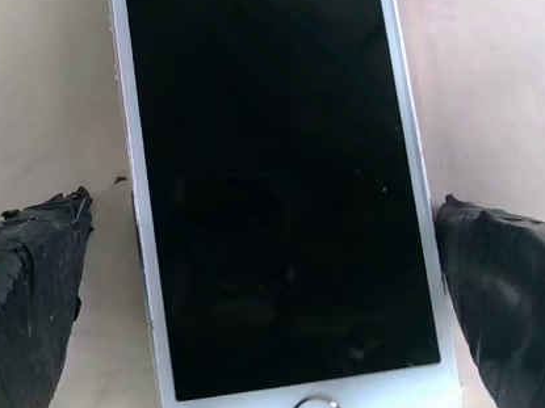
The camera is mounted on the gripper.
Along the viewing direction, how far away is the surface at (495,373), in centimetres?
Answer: 8.4 centimetres from the camera.
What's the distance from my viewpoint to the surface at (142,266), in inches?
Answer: Close to 3.7 inches.
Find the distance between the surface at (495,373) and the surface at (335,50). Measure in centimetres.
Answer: About 6.0 centimetres.
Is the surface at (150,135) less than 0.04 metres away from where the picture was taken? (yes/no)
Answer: No.
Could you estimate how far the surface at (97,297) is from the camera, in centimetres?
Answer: The surface at (97,297) sits about 9.9 centimetres away.
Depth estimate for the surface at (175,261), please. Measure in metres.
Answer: Roughly 0.090 metres.
